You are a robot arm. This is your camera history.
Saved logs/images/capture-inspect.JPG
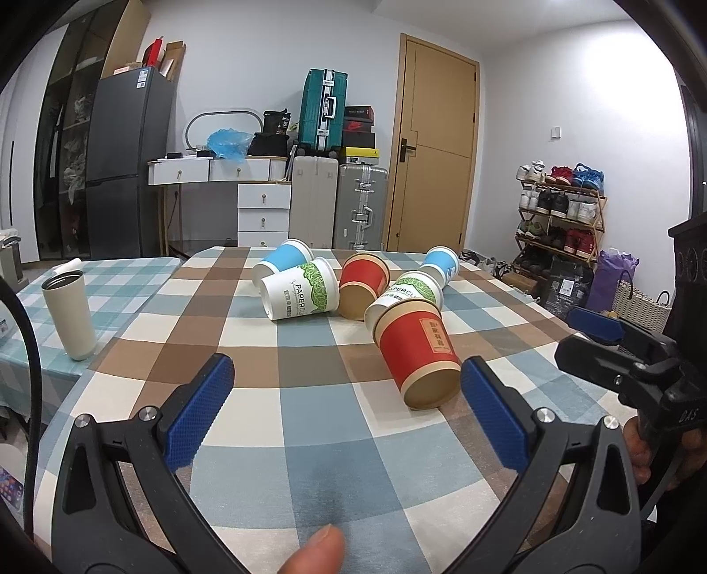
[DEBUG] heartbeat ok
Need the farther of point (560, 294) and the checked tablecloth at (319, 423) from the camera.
point (560, 294)
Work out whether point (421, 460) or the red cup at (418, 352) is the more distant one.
the red cup at (418, 352)
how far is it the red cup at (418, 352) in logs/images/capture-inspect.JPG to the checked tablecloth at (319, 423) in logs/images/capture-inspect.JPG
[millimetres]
approximately 108 mm
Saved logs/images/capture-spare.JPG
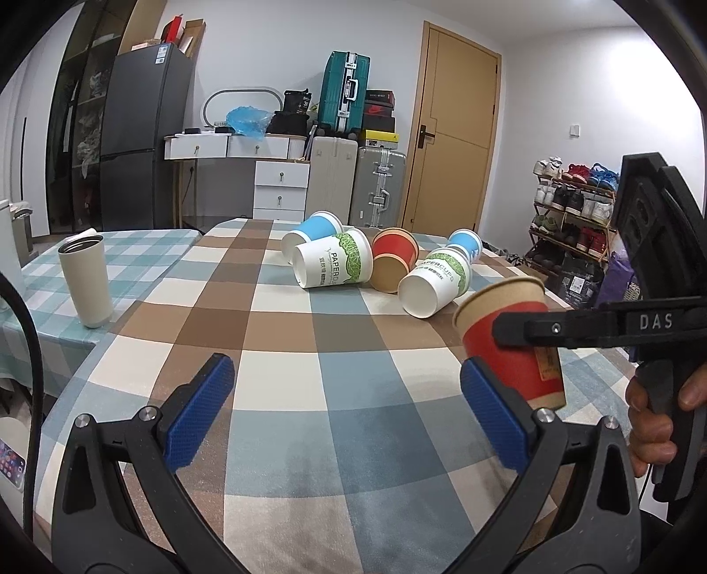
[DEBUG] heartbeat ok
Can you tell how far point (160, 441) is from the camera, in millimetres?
approximately 55 mm
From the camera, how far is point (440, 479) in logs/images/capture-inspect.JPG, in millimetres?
approximately 162 mm
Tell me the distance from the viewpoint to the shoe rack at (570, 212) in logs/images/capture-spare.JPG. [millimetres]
approximately 1375 mm
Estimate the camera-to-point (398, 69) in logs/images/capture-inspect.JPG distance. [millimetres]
approximately 2097 mm
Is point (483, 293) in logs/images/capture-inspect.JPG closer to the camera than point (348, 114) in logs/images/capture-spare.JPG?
yes
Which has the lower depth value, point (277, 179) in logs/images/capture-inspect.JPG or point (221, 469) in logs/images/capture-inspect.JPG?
point (221, 469) in logs/images/capture-inspect.JPG
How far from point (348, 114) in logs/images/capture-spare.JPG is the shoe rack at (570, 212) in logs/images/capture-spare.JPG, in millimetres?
approximately 1711 mm
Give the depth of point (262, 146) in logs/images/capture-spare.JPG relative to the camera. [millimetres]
approximately 1623 mm
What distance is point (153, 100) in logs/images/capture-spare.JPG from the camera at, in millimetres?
approximately 1282 mm
